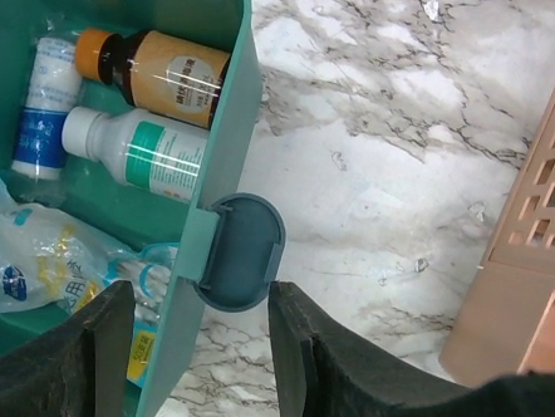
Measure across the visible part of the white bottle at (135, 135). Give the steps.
Physical size: about 4.2 cm
Opposite edges: (121, 182), (143, 110)
Size in pixels = sqrt((143 - 121)^2 + (182 - 110)^2) = 75 px
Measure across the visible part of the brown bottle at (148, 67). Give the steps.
Physical size: about 4.1 cm
Opposite edges: (137, 105), (159, 33)
Size in pixels = sqrt((159 - 137)^2 + (105 - 33)^2) = 75 px
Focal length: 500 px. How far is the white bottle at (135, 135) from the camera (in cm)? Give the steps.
Depth = focal length * physical size / size in pixels = 500 * 4.2 / 75 = 28.0 cm
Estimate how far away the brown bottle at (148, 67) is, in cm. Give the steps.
Depth = focal length * physical size / size in pixels = 500 * 4.1 / 75 = 27.3 cm
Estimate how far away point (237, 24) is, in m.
0.235
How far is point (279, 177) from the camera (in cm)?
30.5
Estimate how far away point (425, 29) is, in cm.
29.0
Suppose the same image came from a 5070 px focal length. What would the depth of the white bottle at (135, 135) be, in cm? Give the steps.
Depth = focal length * physical size / size in pixels = 5070 * 4.2 / 75 = 283.9 cm
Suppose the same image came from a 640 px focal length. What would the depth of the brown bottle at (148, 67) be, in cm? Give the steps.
Depth = focal length * physical size / size in pixels = 640 * 4.1 / 75 = 35.0 cm
